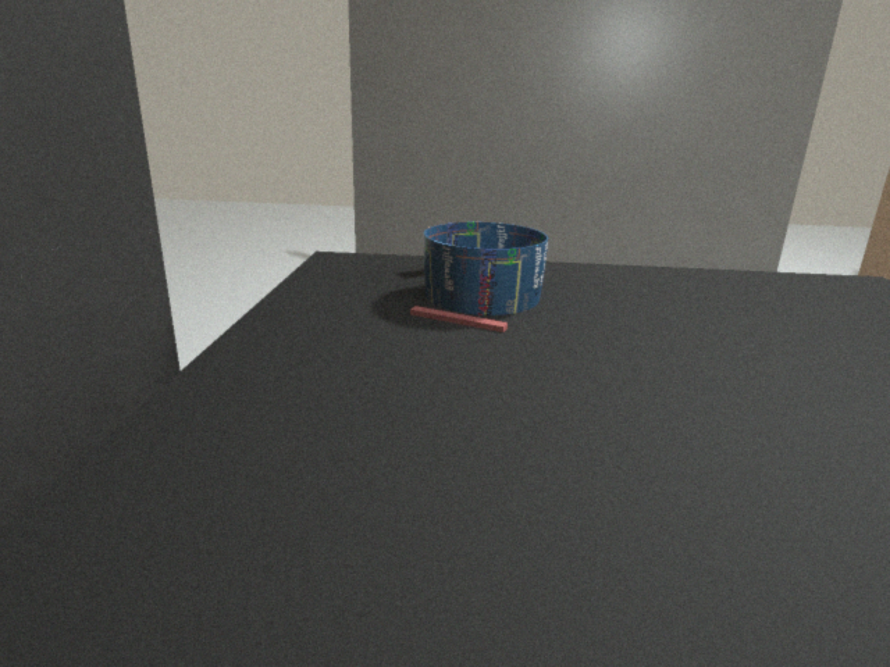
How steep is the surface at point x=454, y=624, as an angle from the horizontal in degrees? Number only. 0
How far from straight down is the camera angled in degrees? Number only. 68
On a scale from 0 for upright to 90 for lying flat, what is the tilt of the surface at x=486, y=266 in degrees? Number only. 2
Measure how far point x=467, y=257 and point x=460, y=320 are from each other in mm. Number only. 68
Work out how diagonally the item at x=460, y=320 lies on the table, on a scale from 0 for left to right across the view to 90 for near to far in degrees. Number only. 25
